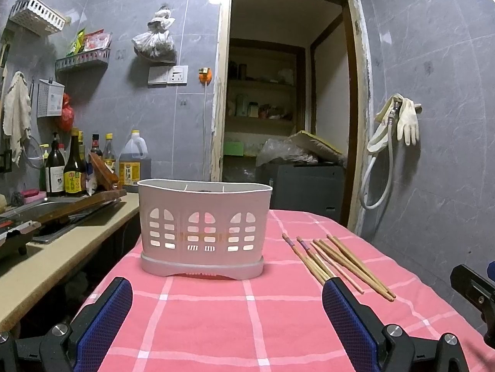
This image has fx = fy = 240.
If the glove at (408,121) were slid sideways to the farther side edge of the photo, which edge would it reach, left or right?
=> left
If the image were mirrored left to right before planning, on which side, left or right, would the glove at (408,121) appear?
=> left
